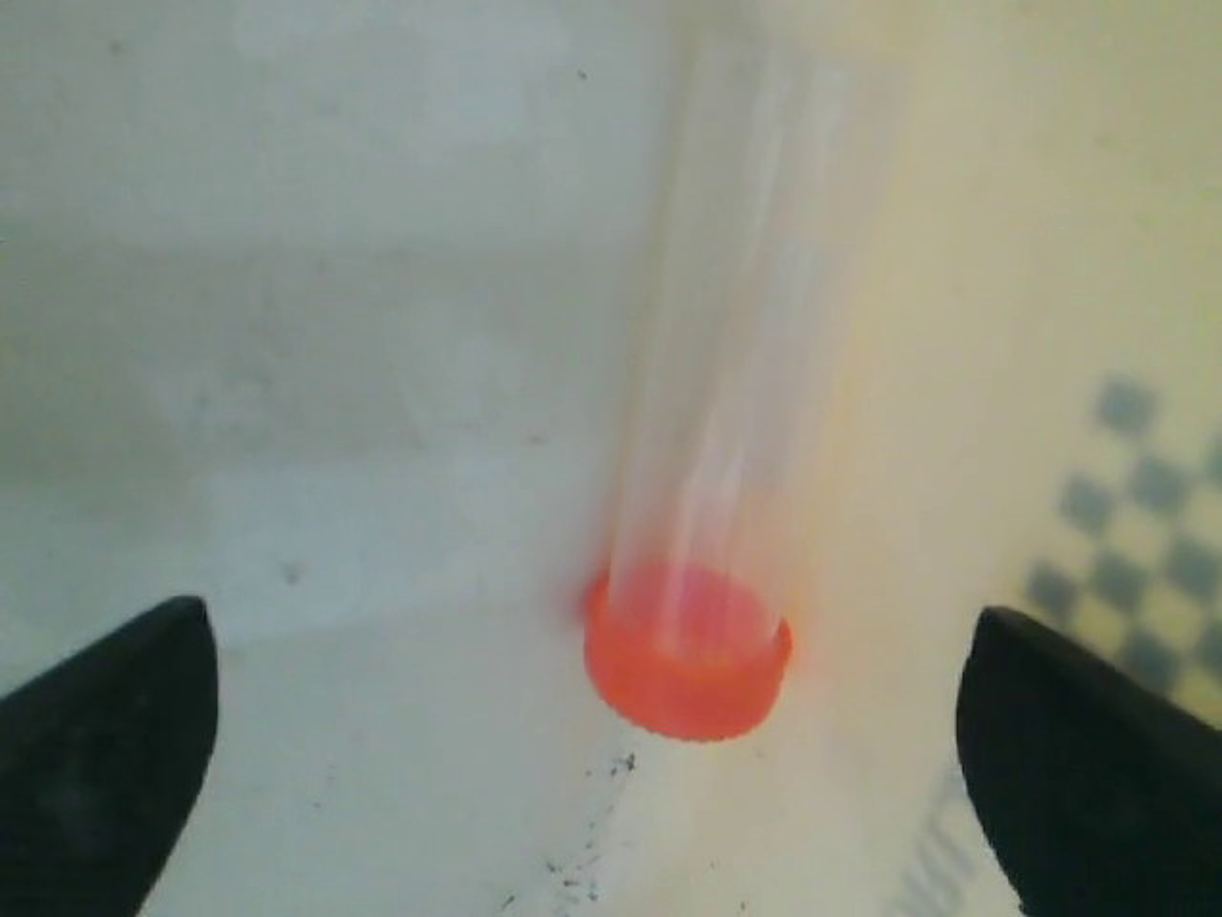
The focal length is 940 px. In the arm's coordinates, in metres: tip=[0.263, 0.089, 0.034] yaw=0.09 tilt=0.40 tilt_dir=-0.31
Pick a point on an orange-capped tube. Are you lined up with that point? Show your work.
Orange-capped tube: pixel (690, 640)
Going straight down, the gripper lands at: (524, 521)
Error right in the image: about 0.024 m
Error up in the image: about -0.019 m
Image right, in the arm's axes = (cos(yaw), sin(yaw)) = (cos(0.09), sin(0.09)) = (0.996, 0.090)
Image up, in the arm's axes = (-sin(yaw), cos(yaw)) = (-0.090, 0.996)
Move = error right * image right + error up * image up = 0.024 * (0.996, 0.090) + (-0.019) * (-0.090, 0.996) = (0.026, -0.017) m
Target = tip + move = (0.263, 0.089) + (0.026, -0.017) = (0.289, 0.072) m
Distance to move = sqrt(0.026^2 + (-0.017)^2) = 0.031 m
Lined up (within 0.02 m)? 0.031 >= 0.02, so no
